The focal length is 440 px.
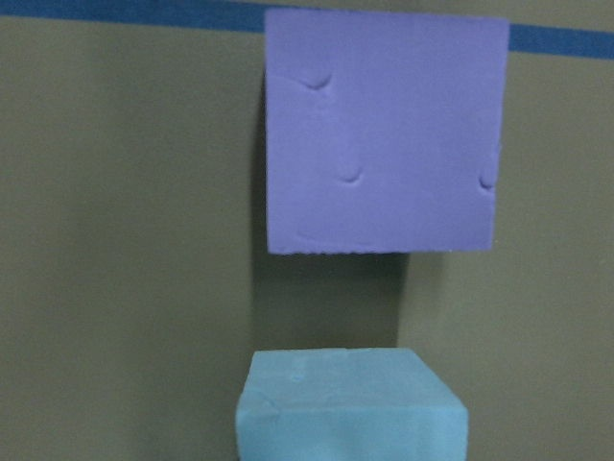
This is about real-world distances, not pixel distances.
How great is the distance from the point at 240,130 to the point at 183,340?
87 millimetres

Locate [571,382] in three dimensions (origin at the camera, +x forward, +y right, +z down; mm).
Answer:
(201, 121, 70)

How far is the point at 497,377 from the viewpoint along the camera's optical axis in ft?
0.646

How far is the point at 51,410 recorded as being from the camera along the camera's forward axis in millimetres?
179

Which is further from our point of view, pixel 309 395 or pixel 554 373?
pixel 554 373

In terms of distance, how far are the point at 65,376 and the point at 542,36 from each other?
0.230 m

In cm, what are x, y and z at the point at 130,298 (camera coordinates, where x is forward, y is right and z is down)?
(17.3, -6.9, 2.7)

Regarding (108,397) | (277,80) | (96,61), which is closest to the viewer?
(277,80)

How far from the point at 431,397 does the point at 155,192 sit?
118mm

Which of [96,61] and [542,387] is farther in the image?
[542,387]

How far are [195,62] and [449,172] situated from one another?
0.099 metres

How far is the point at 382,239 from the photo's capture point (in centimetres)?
11.6

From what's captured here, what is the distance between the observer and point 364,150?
0.366 ft

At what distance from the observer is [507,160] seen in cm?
17.8

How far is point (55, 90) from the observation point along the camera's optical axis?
0.512 ft

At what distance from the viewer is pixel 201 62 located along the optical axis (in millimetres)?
159

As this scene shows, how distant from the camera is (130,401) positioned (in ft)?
0.597

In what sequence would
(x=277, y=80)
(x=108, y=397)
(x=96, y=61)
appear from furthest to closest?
1. (x=108, y=397)
2. (x=96, y=61)
3. (x=277, y=80)

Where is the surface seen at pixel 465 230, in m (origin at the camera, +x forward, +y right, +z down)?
(0.118, 0.042, 0.000)

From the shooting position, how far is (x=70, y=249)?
16.7 cm

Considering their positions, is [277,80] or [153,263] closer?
[277,80]

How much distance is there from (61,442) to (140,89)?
0.146 m

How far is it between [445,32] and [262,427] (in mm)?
107
